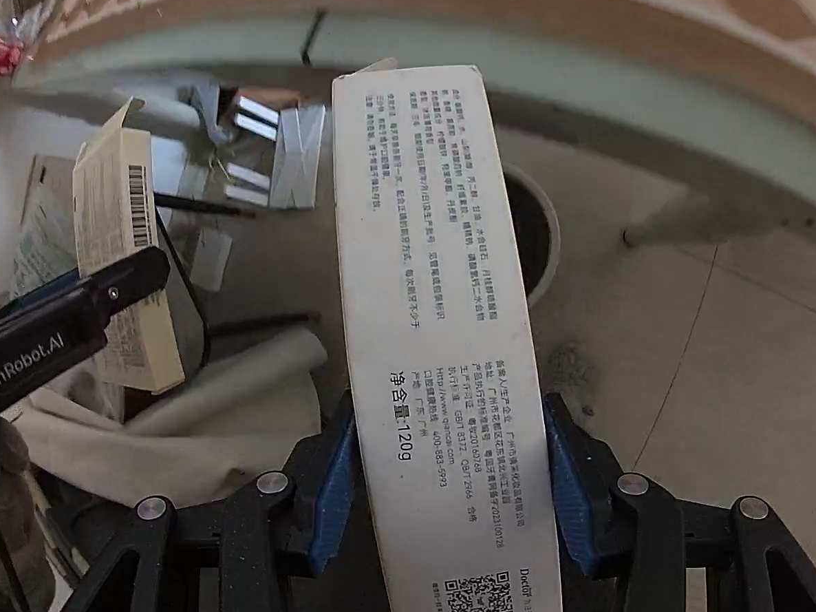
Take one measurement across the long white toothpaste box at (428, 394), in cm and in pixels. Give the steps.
Actual size ~ 4.4 cm
Edge pixels: (354, 406), (538, 378)
Size in the image = sqrt((538 - 354)**2 + (406 - 378)**2) = 186 px
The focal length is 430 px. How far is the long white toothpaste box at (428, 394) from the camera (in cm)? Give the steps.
Distance from the camera = focal length * actual size / size in the image = 430 * 4.4 / 186 = 10.2 cm
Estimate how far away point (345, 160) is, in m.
0.107
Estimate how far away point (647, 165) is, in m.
0.187
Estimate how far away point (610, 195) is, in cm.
81.8
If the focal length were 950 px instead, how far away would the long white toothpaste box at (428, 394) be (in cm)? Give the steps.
Distance from the camera = focal length * actual size / size in the image = 950 * 4.4 / 186 = 22.5 cm
